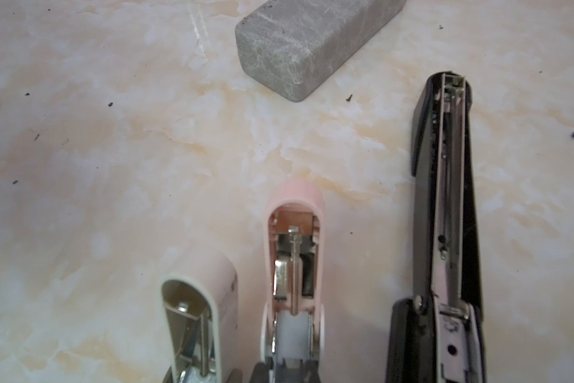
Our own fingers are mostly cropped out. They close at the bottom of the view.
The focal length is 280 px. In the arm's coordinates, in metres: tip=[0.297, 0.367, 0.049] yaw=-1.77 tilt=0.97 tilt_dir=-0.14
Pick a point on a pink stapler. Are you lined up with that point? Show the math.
Pink stapler: pixel (296, 212)
Spot straight below the gripper: (286, 379)
Offset right in the picture ≈ 0.008 m
Offset up in the picture ≈ 0.047 m
Picture right, in the arm's axes = (cos(yaw), sin(yaw)) = (cos(-1.77), sin(-1.77)) = (-0.198, -0.980)
Picture up, in the arm's axes = (-sin(yaw), cos(yaw)) = (0.980, -0.198)
Move = offset right · picture right + offset up · picture up = 0.008 · (-0.198, -0.980) + 0.047 · (0.980, -0.198) = (0.044, -0.017) m
Target = tip + move = (0.297, 0.367) + (0.044, -0.017) = (0.341, 0.350) m
Length of the move = √(0.044² + (-0.017)²) = 0.047 m
Lined up (within 0.02 m)? 0.047 ≥ 0.02, so no
